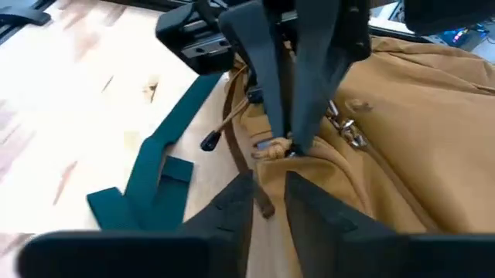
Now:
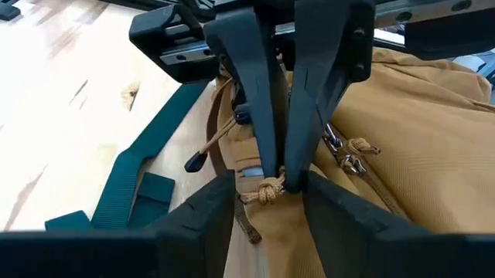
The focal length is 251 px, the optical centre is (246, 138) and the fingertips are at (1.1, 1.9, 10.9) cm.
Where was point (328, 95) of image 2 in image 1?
[330, 72]
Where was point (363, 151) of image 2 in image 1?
[364, 128]
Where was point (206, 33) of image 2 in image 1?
[221, 24]
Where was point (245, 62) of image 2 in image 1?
[255, 46]
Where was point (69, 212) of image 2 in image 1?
[105, 188]
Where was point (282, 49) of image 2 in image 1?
[287, 34]
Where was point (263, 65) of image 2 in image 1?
[271, 48]
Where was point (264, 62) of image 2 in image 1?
[272, 46]
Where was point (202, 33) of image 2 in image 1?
[217, 26]
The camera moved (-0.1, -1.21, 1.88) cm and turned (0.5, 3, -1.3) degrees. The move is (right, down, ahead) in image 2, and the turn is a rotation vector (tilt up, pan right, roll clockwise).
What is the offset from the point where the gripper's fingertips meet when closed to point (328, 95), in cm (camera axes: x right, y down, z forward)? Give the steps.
Match in image 1: (330, 72)
Lens distortion: small
Without the rotation = (330, 72) rotated by (-0.5, -3, 1.3) degrees = (317, 77)
Shift in y = 77 − 95 = -18 px
Pixels from centre = 77 − 138 = -61 px
Depth = (focal length × move down − pixels from centre × move ahead) / shift = (251 × (-1.21) − (-61) × 1.88) / (-18) = (-303.71 − (-114.68)) / (-18) = -189.03 / (-18) = 10.5 cm
Right of the camera = (x − centre x) × depth / focal length = (328 − 246) × 10.5 / 251 = 3.4 cm
Down from the camera = (y − centre y) × depth / focal length = (95 − 138) × 10.5 / 251 = -1.8 cm
From the fingertips = (right, down, depth) − fingertips = (3.4, -1.8, 10.5) − (1.1, 1.9, 10.9) = (2.3, -3.7, -0.4) cm
Between the fingers? no
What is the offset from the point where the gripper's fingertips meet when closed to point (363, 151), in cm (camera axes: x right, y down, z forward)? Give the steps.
Match in image 1: (364, 128)
Lens distortion: small
Without the rotation = (364, 128) rotated by (-0.5, -3, 1.3) degrees = (348, 133)
Shift in y = 133 − 151 = -18 px
Pixels from centre = 133 − 138 = -5 px
Depth = (focal length × move down − pixels from centre × move ahead) / shift = (251 × (-1.21) − (-5) × 1.88) / (-18) = (-303.71 − (-9.4)) / (-18) = -294.31 / (-18) = 16.4 cm
Right of the camera = (x − centre x) × depth / focal length = (363 − 246) × 16.4 / 251 = 7.6 cm
Down from the camera = (y − centre y) × depth / focal length = (151 − 138) × 16.4 / 251 = 0.8 cm
From the fingertips = (right, down, depth) − fingertips = (7.6, 0.8, 16.4) − (1.1, 1.9, 10.9) = (6.5, -1.1, 5.5) cm
Between the fingers? no
